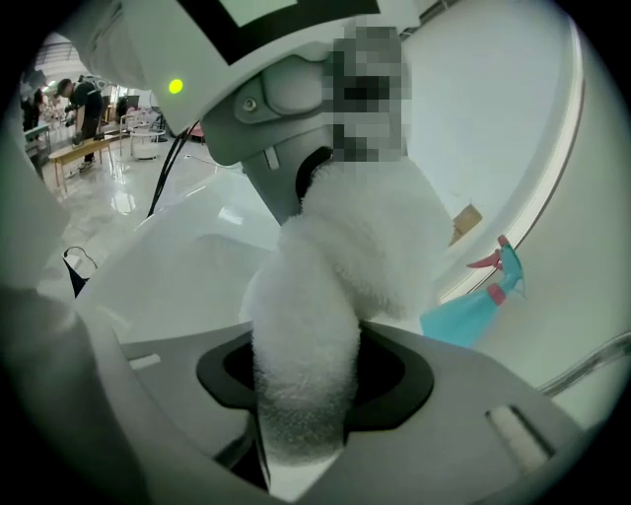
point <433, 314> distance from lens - 0.17 m
